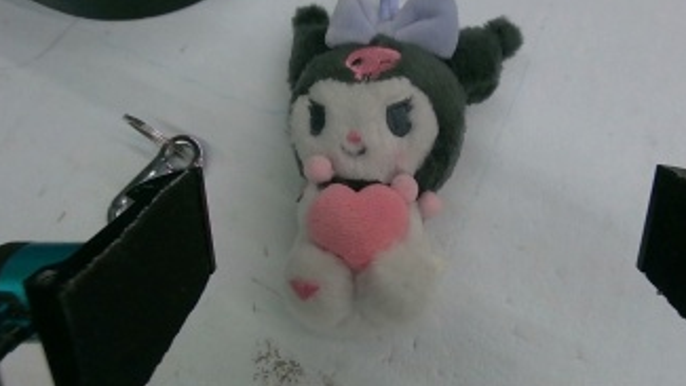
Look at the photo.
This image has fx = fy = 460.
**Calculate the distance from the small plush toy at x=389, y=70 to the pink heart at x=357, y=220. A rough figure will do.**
5cm

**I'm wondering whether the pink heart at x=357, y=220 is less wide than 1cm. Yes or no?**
No

